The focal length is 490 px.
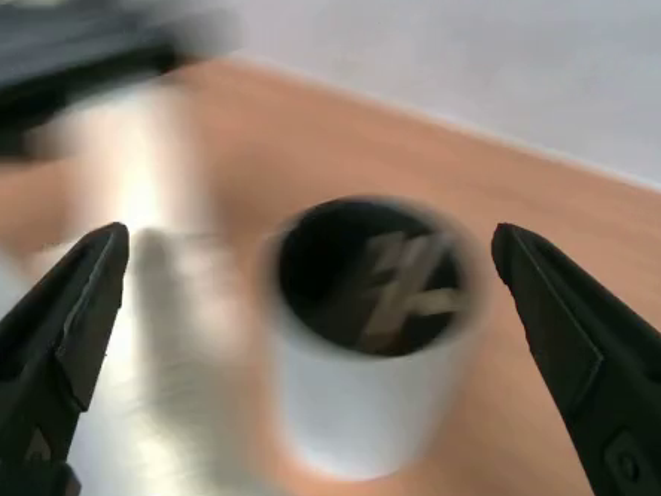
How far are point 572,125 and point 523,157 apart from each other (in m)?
0.08

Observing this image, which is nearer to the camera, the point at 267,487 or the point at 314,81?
the point at 267,487

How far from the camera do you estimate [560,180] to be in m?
0.72

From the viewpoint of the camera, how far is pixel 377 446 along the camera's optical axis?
0.38 m

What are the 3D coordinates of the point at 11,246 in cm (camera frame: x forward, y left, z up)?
(65.4, 46.0, 0.2)

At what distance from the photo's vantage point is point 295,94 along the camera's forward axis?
2.975ft

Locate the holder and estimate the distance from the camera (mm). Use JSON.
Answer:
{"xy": [378, 353], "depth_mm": 302}

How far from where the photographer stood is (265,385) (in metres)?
0.50

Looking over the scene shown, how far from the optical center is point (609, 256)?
0.62 m

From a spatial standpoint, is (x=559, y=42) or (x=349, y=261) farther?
(x=559, y=42)

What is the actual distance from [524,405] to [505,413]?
0.02m

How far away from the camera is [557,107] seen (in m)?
0.70

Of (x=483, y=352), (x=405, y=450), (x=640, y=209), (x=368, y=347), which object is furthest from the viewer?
(x=640, y=209)

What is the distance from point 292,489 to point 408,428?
0.13 m

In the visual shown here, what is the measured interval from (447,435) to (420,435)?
0.192 ft

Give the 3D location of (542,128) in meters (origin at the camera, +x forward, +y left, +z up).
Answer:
(0.729, -0.299, 0.170)

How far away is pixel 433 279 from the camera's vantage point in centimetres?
34.2

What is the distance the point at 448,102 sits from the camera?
2.570ft
